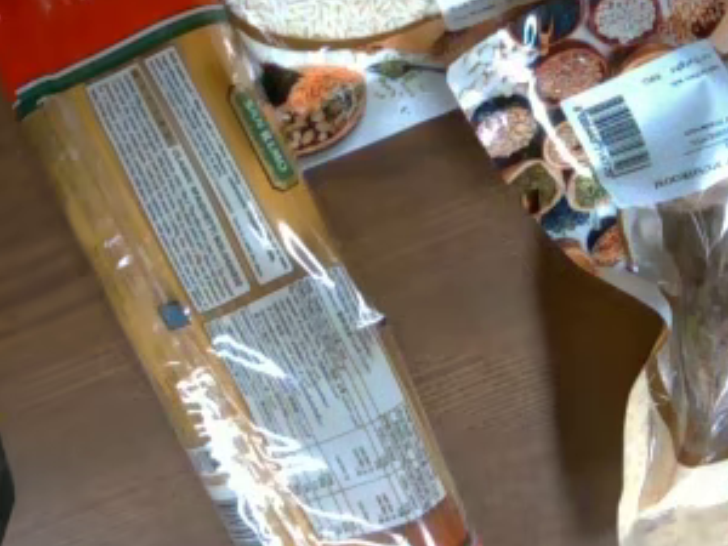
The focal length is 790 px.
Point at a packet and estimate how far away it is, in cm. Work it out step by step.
Pixel: (256, 336)
Endpoints: (109, 295), (312, 201)
Apparent span = √((312 − 109)² + (295 − 201)²) = 224 px
Physical span ≈ 7.0 cm
Depth = focal length × physical span / apparent span = 790 × 7.0 / 224 = 24.7 cm
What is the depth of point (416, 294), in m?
0.279
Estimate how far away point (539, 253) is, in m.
0.276
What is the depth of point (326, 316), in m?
0.236
